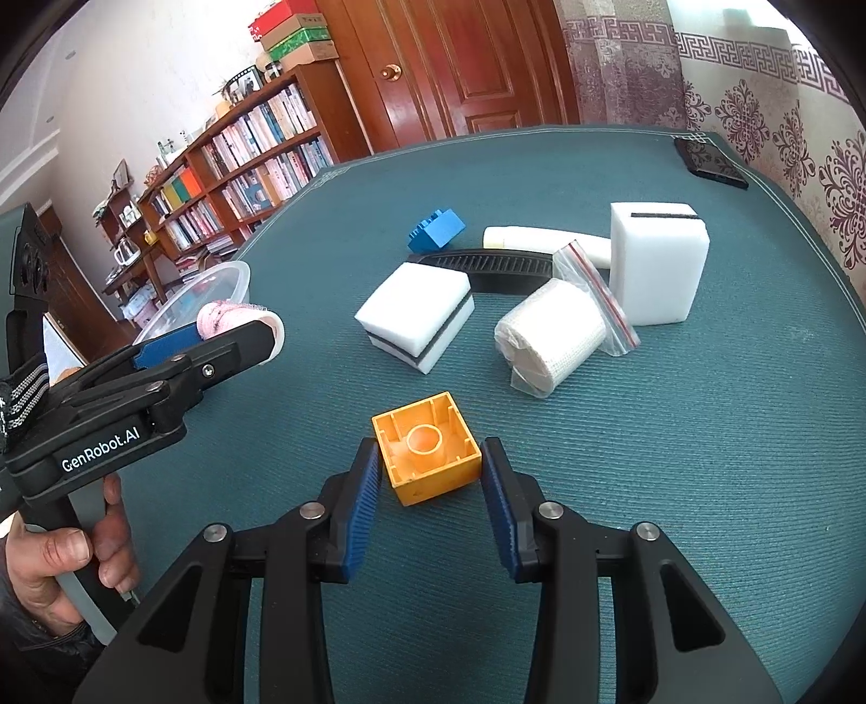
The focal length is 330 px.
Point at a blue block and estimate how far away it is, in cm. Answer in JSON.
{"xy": [440, 228], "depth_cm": 21.8}
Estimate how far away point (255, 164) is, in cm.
110.1
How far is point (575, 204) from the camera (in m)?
0.239
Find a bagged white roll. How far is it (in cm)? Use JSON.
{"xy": [545, 338], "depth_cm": 12.4}
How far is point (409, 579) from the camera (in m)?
0.111
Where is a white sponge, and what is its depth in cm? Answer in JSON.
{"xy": [660, 243], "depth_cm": 11.1}
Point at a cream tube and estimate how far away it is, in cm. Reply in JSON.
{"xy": [542, 240], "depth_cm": 18.9}
